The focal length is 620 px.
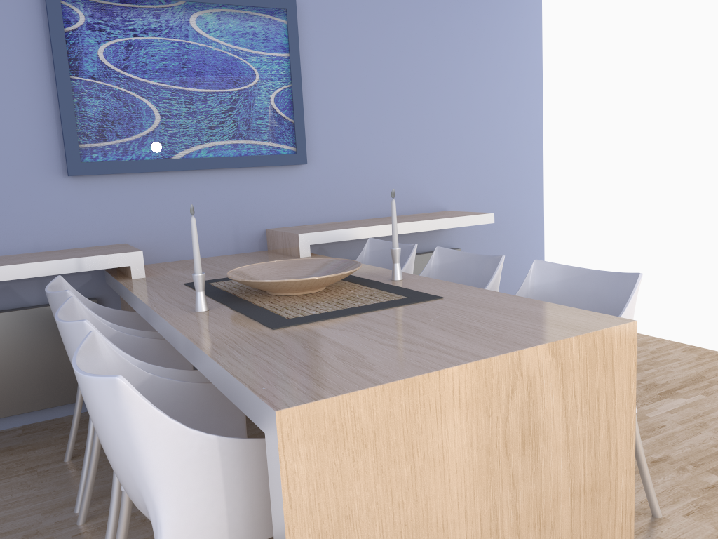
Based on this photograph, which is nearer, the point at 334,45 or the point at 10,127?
the point at 10,127

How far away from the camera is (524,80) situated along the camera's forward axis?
14.4 feet

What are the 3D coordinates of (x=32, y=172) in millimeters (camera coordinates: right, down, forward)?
(-1551, -461, 2955)

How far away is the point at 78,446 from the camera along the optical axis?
2.78 meters

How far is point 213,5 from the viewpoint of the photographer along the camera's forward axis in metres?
3.21

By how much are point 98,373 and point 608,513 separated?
1350 mm

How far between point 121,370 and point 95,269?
4.23 ft

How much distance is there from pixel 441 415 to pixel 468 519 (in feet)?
0.89

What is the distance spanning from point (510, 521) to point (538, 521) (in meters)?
0.10

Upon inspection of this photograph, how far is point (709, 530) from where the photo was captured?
1.90 meters

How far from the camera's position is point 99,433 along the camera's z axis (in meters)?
1.30

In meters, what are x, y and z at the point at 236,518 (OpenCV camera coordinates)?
(-0.25, 0.52, 1.29)

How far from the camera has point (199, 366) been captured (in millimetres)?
1610

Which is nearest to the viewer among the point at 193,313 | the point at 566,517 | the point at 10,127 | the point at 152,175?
the point at 566,517

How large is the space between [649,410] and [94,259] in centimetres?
255

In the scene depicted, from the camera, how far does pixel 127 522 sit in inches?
63.5

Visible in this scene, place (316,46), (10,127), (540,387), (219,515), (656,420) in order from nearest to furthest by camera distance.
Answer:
(219,515) → (540,387) → (656,420) → (10,127) → (316,46)

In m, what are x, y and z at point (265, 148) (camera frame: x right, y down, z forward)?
(-0.52, -0.67, 3.43)

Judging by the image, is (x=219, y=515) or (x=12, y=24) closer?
(x=219, y=515)

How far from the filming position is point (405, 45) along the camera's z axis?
3876mm

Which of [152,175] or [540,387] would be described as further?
[152,175]

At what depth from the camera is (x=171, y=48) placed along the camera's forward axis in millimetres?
3135

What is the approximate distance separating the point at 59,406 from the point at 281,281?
178cm
